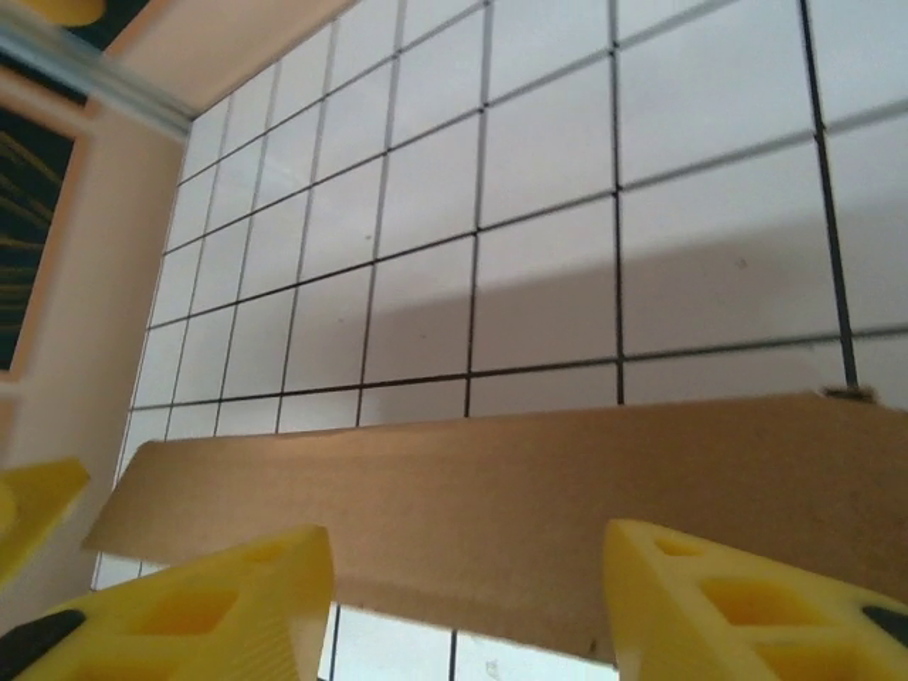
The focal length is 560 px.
Q: how far the cardboard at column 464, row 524 from gripper fingers
Use inches. Reply in plain English.
A: 3.1 in from the fingertips.
